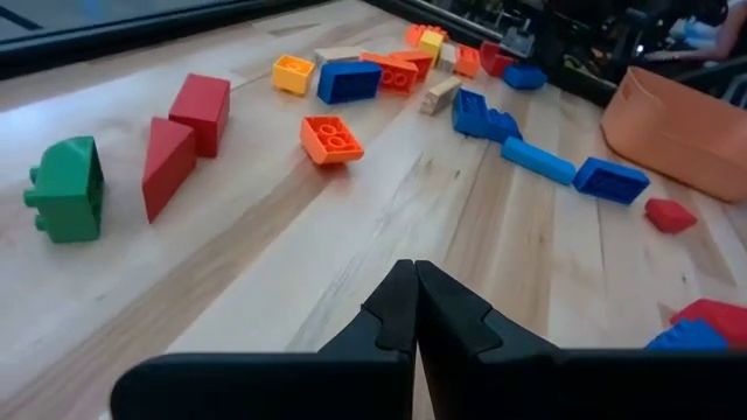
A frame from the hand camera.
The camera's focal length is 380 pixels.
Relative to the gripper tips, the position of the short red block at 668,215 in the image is higher.
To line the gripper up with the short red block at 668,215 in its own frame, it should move 0.26 meters to the right and 0.06 meters down.
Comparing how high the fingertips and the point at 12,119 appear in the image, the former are lower.
